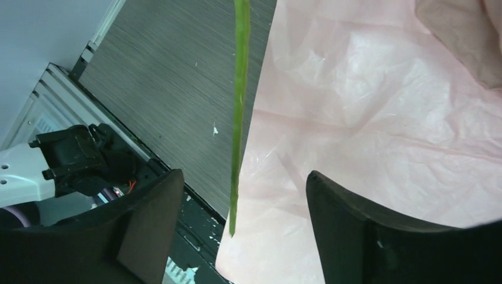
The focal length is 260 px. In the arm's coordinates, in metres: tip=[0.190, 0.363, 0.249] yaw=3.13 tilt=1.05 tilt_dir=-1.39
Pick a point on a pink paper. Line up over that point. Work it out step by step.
Pink paper: at (377, 115)
Where the gripper would land: (297, 179)
Offset right in the image ≈ 0.107 m
Offset up in the image ≈ 0.082 m
Image right, in the arm's axes = (cos(yaw), sin(yaw)) = (cos(3.13), sin(3.13)) = (-1.000, 0.012)
Image up, in the arm's axes = (-sin(yaw), cos(yaw)) = (-0.012, -1.000)
Move = offset right × image right + offset up × image up = 0.107 × (-1.000, 0.012) + 0.082 × (-0.012, -1.000) = (-0.108, -0.081) m
Goal = tip + move = (0.190, 0.363) + (-0.108, -0.081) = (0.082, 0.282) m
Distance to move = √((-0.108)² + (-0.081)²) = 0.135 m
Lined up before moving (within 0.02 m)? 0.135 ≥ 0.02, so no
